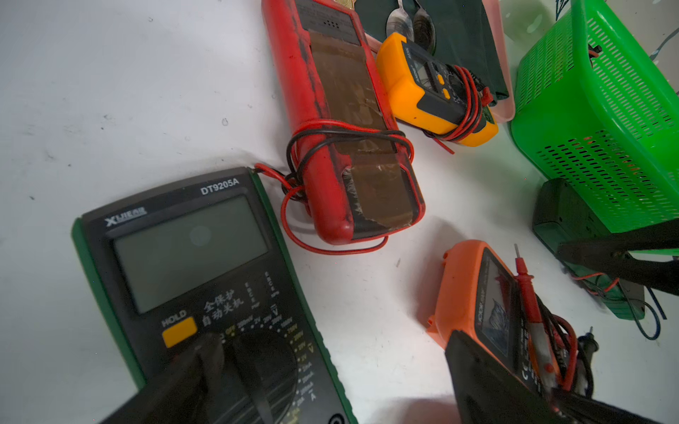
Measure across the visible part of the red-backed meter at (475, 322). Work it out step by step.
True span ≈ 7.5 cm
Endpoints: (428, 333), (523, 312)
Span in the image = √((523 − 428)² + (333 − 312)²) = 97 px
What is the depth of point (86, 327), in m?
0.115
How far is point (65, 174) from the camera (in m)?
0.126
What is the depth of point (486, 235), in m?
0.257
